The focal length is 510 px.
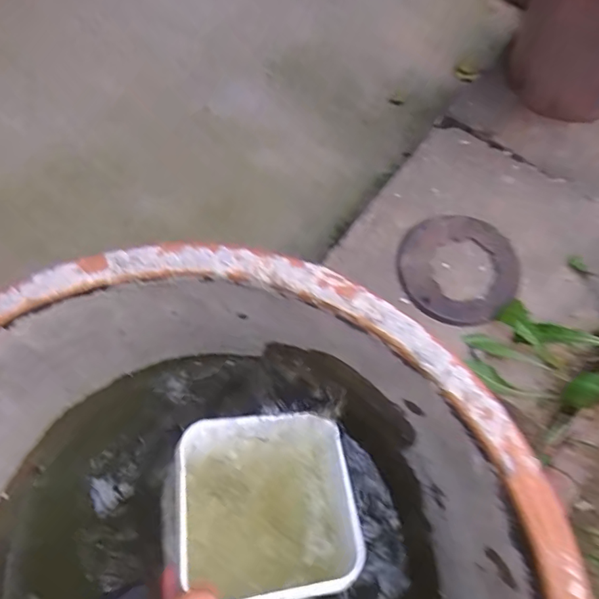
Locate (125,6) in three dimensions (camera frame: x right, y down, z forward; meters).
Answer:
(-0.551, -0.927, 1.617)

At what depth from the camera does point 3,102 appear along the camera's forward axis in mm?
1403

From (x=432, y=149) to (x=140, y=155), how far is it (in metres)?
0.851

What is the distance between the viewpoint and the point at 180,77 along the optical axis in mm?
1609

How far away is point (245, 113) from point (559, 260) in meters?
0.969

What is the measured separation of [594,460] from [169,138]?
1298 millimetres

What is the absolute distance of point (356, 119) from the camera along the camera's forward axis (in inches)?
56.42

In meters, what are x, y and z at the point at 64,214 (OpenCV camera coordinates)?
(-0.633, -0.229, 1.376)

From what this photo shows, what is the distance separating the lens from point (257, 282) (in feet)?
1.581

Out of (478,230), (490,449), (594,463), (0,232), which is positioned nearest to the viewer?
(490,449)

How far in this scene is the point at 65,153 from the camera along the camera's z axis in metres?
1.417

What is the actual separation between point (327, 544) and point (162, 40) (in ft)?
5.237

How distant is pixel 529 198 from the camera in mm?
1032

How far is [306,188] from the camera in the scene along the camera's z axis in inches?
54.15

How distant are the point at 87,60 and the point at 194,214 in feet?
1.977

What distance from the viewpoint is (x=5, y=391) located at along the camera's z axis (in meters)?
0.537

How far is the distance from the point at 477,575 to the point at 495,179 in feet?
2.520

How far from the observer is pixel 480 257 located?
0.969m

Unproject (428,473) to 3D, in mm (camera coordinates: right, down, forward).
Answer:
(148, 199, 586)

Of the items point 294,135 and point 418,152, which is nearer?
point 418,152

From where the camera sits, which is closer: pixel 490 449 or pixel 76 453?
pixel 490 449

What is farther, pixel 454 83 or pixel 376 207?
pixel 454 83

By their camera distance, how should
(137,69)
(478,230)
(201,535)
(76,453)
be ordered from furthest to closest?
(137,69) → (478,230) → (76,453) → (201,535)
